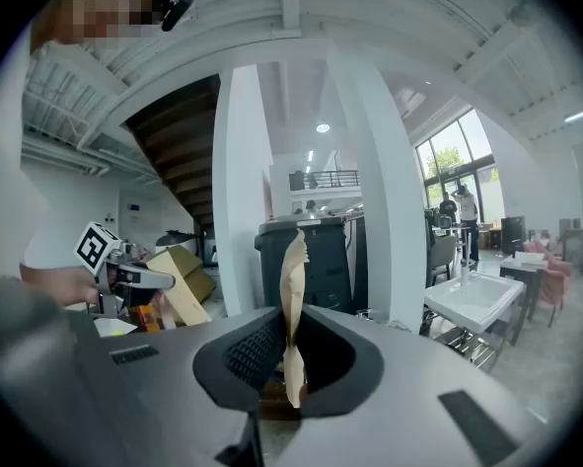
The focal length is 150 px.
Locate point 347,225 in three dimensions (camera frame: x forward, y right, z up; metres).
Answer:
(1.350, 0.532, 0.073)

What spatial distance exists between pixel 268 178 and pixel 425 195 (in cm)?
755.2

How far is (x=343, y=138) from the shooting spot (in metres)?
5.532

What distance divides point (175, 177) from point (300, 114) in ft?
16.425

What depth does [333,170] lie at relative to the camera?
6210mm

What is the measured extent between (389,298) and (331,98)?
19.406 feet

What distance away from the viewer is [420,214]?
55.8cm

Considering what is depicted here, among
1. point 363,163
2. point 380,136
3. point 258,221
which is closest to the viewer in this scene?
point 380,136

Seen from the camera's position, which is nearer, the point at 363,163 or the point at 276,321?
the point at 276,321

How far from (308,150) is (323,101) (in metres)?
1.990

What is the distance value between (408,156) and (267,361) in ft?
2.888

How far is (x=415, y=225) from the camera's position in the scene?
0.560 meters

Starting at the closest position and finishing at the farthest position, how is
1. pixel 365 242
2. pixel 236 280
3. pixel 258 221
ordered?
1. pixel 236 280
2. pixel 365 242
3. pixel 258 221

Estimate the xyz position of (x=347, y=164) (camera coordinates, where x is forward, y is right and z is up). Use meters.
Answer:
(5.946, 2.480, 3.048)

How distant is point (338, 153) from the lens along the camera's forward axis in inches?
231.00

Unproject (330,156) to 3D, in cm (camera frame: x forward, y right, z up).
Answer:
(595.5, 173.0, 338.5)

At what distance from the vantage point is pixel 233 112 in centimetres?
89.3

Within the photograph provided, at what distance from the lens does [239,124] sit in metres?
1.029

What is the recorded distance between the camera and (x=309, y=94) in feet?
12.227

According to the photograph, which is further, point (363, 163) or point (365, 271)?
point (365, 271)

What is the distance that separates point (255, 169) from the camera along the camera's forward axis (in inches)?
60.14

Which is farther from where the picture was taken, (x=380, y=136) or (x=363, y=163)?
(x=363, y=163)

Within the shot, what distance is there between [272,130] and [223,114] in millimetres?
5320
